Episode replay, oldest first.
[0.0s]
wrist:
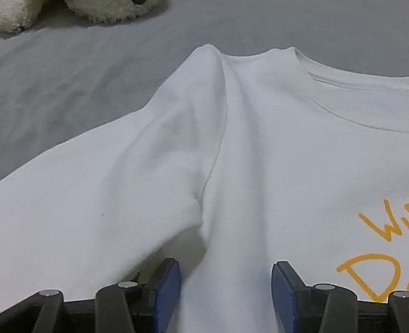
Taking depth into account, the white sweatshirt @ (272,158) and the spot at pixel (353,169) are 0.053 m apart.
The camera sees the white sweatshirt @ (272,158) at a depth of 0.210 m.
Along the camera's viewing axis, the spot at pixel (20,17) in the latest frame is 0.339 m out.
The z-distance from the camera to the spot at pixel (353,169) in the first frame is 0.208 m.
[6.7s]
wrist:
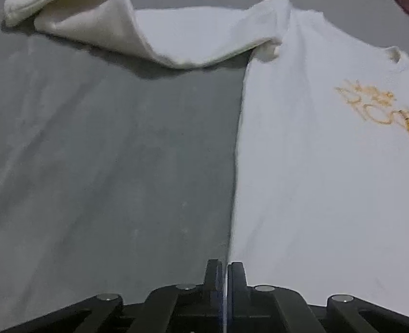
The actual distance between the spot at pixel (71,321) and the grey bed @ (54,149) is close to 0.156 m.
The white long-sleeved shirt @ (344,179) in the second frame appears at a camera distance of 0.271 m.
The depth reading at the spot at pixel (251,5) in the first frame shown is 0.406 m.
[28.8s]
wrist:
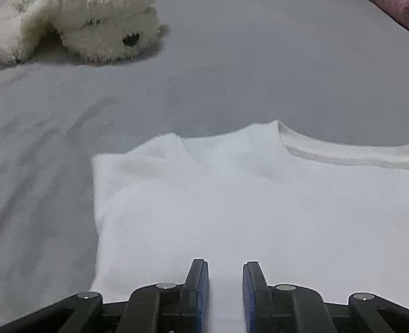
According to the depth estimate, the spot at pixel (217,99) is 0.325 m from the camera.
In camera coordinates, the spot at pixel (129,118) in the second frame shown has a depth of 0.253 m.
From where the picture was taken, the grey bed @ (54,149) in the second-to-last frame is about 0.216 m away.
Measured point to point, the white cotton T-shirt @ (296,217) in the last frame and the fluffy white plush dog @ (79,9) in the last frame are 0.313 m apart.
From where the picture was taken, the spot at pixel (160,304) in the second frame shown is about 0.093 m away.
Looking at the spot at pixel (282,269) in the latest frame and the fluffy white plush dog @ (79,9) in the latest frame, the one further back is the fluffy white plush dog @ (79,9) in the latest frame.
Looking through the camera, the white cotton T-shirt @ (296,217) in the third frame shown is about 0.198 m away.
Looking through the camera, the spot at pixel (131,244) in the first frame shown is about 0.150 m away.
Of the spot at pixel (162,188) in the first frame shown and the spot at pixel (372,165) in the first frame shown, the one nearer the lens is the spot at pixel (162,188) in the first frame shown.
